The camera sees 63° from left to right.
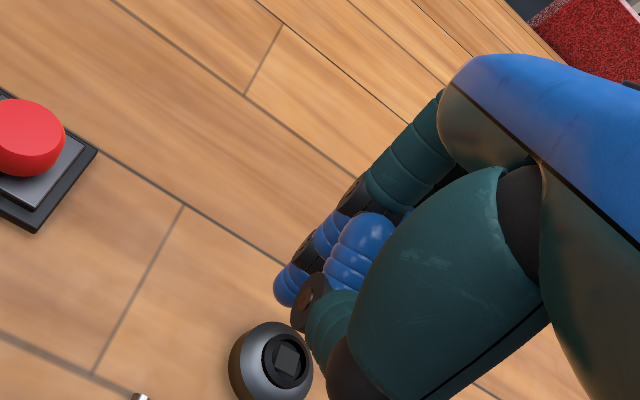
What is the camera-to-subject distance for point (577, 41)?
3.477 feet

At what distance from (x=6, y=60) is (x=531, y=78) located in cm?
34.5

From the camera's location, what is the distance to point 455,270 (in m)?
0.08

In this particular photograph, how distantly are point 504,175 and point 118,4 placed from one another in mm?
404

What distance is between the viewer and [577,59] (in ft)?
3.57

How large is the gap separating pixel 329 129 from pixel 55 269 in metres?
0.28

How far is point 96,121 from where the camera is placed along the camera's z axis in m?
0.35

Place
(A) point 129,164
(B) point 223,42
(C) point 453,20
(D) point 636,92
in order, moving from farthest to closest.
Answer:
(C) point 453,20
(B) point 223,42
(A) point 129,164
(D) point 636,92

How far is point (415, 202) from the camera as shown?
0.15 metres

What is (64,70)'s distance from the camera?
35.7cm

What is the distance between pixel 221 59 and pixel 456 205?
407mm

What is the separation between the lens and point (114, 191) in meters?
0.34

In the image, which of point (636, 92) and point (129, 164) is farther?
point (129, 164)

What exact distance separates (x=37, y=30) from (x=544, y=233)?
38.4 cm

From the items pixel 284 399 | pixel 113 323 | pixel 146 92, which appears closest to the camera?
pixel 113 323

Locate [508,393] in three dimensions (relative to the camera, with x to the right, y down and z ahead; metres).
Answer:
(0.177, 0.182, 0.488)

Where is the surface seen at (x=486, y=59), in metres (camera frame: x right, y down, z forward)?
(0.039, -0.033, 0.120)

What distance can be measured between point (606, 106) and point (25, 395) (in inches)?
11.28

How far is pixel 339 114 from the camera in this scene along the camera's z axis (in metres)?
0.53

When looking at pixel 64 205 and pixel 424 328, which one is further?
pixel 64 205

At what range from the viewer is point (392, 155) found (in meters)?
0.14

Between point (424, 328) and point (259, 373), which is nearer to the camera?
point (424, 328)

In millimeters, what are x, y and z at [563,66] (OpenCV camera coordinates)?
(51, -28, 108)
